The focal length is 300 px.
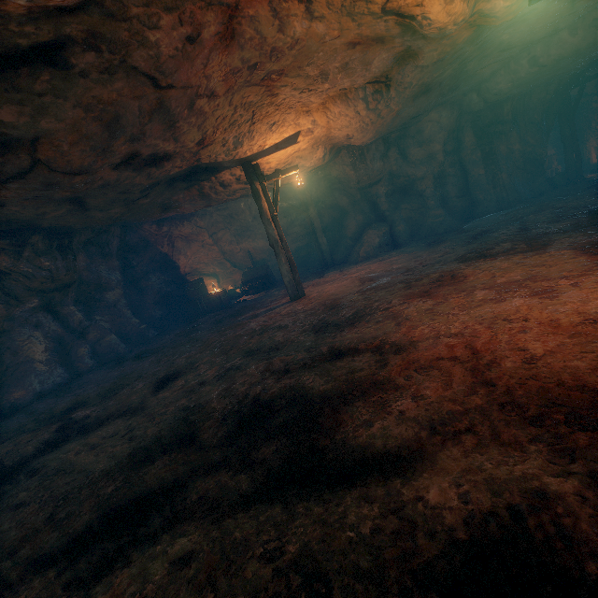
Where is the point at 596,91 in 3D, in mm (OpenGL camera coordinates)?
(15762, 11011, -15836)

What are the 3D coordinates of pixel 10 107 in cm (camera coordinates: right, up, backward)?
(-394, 261, -409)

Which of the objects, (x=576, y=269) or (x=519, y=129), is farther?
(x=519, y=129)

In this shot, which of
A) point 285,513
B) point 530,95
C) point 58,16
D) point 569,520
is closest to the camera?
point 569,520

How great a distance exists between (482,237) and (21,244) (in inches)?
544

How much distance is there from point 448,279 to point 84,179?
25.7 feet

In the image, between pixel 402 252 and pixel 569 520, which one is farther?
pixel 402 252

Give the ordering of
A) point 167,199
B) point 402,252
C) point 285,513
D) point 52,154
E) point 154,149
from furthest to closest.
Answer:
point 402,252 → point 167,199 → point 154,149 → point 52,154 → point 285,513

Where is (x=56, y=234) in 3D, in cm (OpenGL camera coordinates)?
(-813, 215, -1003)

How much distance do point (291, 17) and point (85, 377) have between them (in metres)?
11.1

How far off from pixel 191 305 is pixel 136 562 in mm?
13233

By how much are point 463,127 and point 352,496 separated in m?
15.9

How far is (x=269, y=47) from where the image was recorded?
557 centimetres

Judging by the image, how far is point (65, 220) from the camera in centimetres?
848

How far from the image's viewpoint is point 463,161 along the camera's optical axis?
14031mm

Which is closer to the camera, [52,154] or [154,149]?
[52,154]

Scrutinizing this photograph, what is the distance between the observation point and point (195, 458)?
3490mm

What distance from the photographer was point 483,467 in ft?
6.85

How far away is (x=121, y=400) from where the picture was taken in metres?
6.24

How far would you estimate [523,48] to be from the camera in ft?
32.2

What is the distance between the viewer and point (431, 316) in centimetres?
486

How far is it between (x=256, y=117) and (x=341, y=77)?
2.30 meters

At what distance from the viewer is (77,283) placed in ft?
37.5
